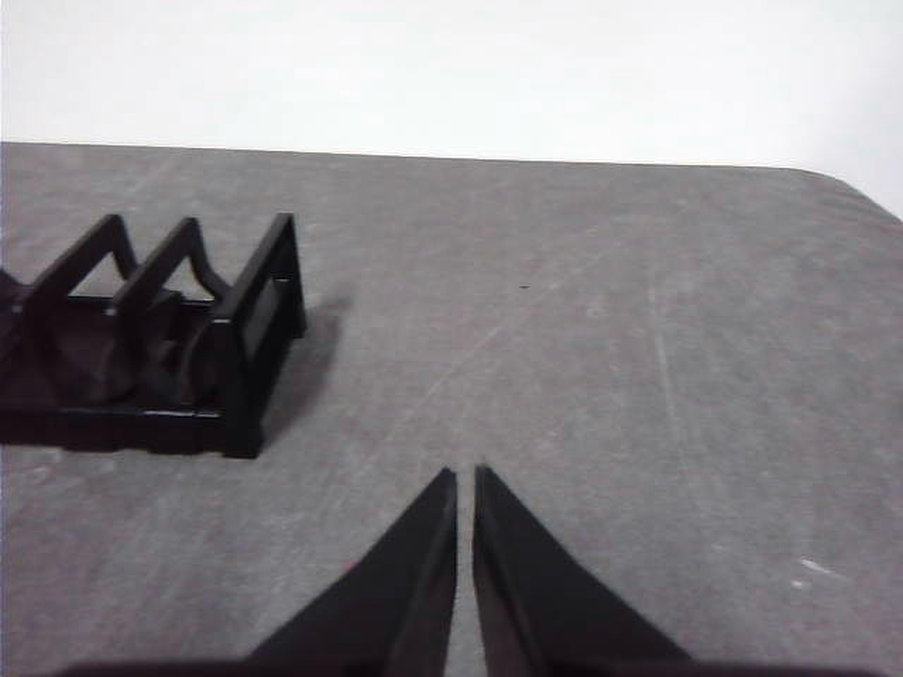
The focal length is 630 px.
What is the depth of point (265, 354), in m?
0.335
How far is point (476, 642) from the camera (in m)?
0.236
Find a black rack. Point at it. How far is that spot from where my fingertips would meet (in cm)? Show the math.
Where the fingertips would meet: at (467, 489), depth ≈ 12.3 cm
Black rack: at (148, 367), depth ≈ 29.9 cm
Forward = object depth − fingertip depth = 29.9 − 12.3 = 17.6 cm
Right of the fingertips ≈ -14.8 cm
Down from the fingertips ≈ -1.5 cm
Straight-line distance = √(forward² + right² + down²) = √(17.6² + (-14.8)² + (-1.5)²) = 23.0 cm
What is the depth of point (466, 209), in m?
0.586
